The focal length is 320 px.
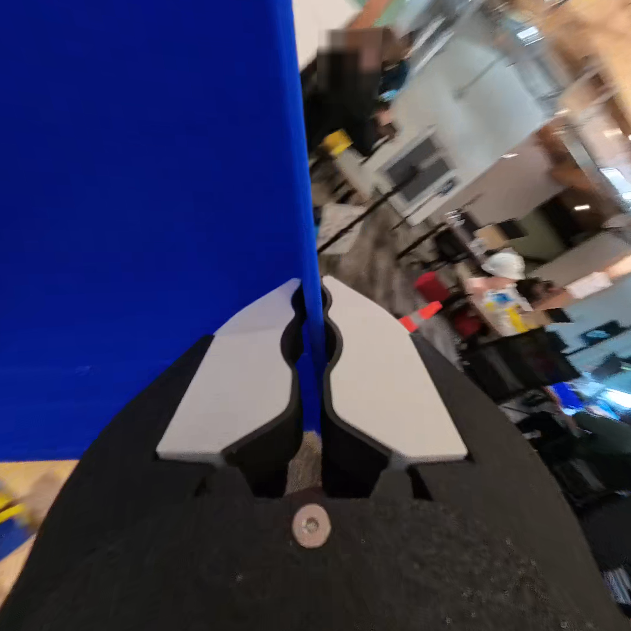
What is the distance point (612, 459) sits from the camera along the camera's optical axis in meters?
2.491

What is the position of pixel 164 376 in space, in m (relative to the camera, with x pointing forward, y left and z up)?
(0.080, 0.038, -0.015)

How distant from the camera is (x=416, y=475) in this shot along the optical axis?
62mm

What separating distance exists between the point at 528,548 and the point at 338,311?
0.071 m

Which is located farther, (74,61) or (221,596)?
(74,61)

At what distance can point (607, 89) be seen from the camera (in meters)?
4.013

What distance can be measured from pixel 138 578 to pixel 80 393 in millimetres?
162

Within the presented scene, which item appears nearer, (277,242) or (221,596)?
(221,596)

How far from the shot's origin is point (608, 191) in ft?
15.468

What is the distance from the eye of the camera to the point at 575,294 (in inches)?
192.77

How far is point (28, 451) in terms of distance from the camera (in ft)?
0.474

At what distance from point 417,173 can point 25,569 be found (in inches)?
66.60

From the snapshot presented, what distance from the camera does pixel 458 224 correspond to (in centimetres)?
411.8

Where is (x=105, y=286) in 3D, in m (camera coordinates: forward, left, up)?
(0.186, 0.124, 0.017)

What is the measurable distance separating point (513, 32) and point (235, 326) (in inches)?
230.34

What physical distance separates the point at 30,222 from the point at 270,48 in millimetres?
155

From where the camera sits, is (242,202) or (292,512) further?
(242,202)

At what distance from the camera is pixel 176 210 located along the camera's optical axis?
170 mm

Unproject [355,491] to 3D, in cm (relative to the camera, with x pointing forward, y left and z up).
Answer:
(20.7, -2.6, -11.3)

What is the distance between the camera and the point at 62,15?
13.5 centimetres

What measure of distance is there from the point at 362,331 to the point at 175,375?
5.3cm
